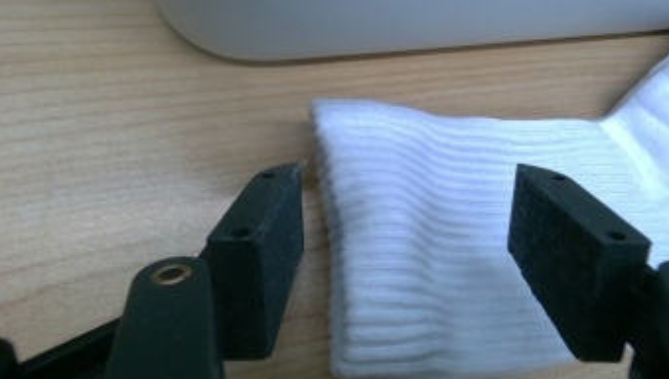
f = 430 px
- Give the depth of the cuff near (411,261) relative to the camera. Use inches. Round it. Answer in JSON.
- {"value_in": 5}
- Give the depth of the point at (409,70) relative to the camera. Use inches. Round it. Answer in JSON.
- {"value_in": 8}
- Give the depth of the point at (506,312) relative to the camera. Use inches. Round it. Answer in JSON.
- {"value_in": 5}
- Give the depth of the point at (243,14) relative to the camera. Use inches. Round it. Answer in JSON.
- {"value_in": 6}
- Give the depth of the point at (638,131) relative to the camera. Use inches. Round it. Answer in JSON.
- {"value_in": 8}
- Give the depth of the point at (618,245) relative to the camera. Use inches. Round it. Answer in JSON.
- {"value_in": 3}
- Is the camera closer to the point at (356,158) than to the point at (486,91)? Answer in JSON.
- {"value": true}
